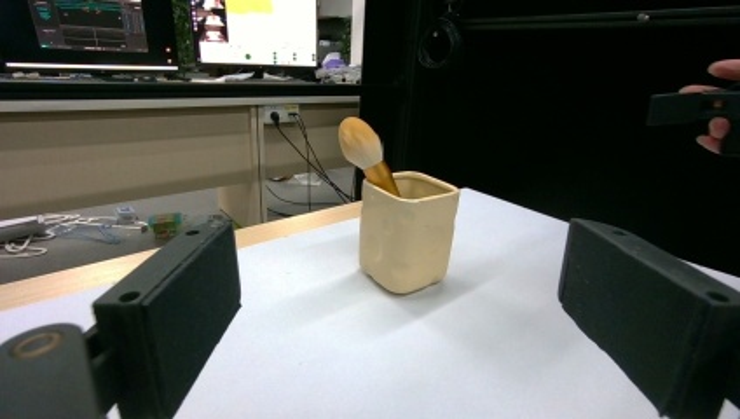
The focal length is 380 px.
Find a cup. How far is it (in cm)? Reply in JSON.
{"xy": [407, 224], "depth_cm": 36.1}
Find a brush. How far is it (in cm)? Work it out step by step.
Position in the image: (360, 144)
Edges: (341, 125), (394, 178)
Size in pixels = sqrt((394 - 341)**2 + (178 - 125)**2) = 75 px
Real size ~ 7.7 cm
Distance from the camera = focal length * real size / size in pixels = 380 * 7.7 / 75 = 39.0 cm
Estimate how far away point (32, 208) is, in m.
1.23
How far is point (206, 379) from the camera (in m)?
0.28
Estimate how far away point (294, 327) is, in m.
0.35
